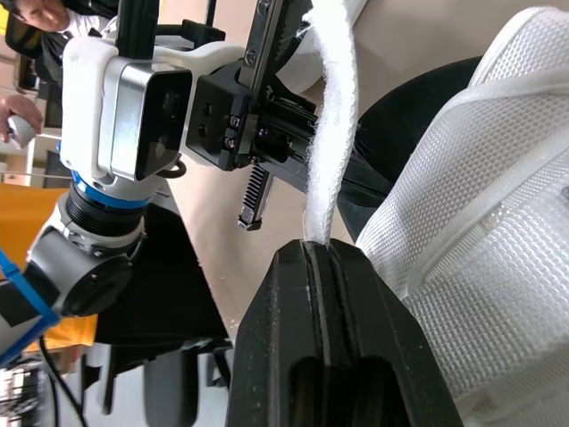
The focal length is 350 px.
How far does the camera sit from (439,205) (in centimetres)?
9.5

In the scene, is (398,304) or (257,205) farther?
(257,205)

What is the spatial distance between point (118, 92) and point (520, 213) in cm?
11.9

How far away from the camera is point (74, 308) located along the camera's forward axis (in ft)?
0.853

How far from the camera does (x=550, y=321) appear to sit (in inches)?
2.62

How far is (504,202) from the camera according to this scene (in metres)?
0.081

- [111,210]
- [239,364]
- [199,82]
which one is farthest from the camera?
[111,210]

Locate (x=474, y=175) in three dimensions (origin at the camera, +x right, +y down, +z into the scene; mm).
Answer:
(50, -10, 91)

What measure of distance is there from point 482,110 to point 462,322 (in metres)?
0.059

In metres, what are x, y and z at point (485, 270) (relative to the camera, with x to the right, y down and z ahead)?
(0.046, 0.013, 0.078)

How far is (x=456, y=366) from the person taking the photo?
0.248ft

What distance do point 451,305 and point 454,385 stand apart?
0.057 feet

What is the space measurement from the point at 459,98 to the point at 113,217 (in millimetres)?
235

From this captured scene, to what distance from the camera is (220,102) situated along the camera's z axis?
0.456ft

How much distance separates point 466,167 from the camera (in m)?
0.093

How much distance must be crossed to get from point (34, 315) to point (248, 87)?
222 millimetres

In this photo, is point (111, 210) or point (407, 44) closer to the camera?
point (407, 44)

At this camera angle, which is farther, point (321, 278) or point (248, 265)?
point (248, 265)

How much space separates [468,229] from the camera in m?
0.085

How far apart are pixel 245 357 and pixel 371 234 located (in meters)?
0.066

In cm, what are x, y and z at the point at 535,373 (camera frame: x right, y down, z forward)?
(5.0, 3.2, 6.8)

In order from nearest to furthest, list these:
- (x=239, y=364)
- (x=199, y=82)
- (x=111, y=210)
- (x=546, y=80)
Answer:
(x=239, y=364) → (x=546, y=80) → (x=199, y=82) → (x=111, y=210)

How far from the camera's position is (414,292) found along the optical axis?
9.2 centimetres
